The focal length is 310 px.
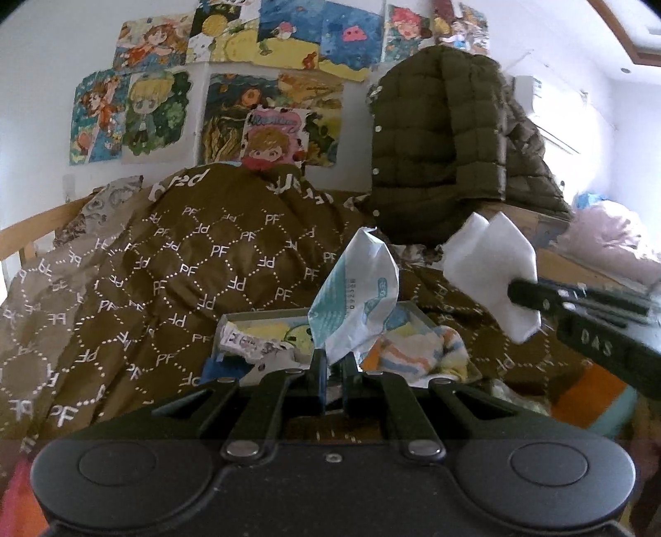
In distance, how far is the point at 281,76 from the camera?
0.97 meters

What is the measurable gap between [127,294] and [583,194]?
2.68m

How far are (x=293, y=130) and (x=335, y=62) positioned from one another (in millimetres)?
345

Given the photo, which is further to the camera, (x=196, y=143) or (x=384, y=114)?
(x=196, y=143)

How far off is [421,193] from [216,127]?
767mm

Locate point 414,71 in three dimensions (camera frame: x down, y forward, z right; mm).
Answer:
(-653, 761, 243)

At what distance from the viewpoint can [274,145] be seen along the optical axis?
1.07m

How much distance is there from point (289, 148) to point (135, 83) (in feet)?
2.28

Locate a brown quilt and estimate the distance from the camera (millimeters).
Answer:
(174, 264), 525 millimeters

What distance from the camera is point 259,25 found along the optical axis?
33.65 inches

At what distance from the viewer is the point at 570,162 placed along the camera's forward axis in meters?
1.55

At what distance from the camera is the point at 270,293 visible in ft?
1.99

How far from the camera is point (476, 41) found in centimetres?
109.5

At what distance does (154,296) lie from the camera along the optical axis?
0.49 metres

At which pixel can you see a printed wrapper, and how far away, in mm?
(355,298), 128 mm

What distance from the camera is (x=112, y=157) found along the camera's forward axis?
0.87 metres

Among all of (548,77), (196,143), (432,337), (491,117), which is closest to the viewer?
(432,337)

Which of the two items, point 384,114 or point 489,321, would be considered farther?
point 384,114

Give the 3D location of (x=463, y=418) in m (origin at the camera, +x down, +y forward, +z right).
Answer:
(0.035, 0.070, 0.033)
